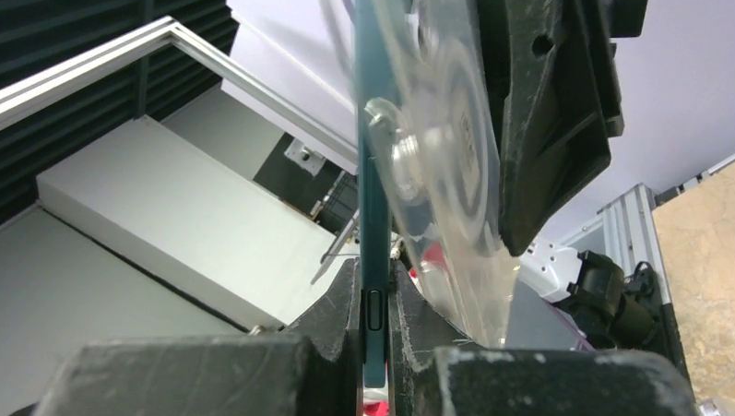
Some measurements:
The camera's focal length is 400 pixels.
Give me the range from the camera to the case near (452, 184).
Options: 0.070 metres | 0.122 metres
0.122 metres

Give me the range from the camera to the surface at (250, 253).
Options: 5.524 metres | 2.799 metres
2.799 metres

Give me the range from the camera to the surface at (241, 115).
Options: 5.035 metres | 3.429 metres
3.429 metres

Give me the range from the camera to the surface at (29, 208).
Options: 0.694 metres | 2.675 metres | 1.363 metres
2.675 metres

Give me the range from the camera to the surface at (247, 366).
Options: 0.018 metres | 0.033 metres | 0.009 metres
0.033 metres

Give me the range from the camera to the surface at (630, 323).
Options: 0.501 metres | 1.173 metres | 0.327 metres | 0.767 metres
0.501 metres

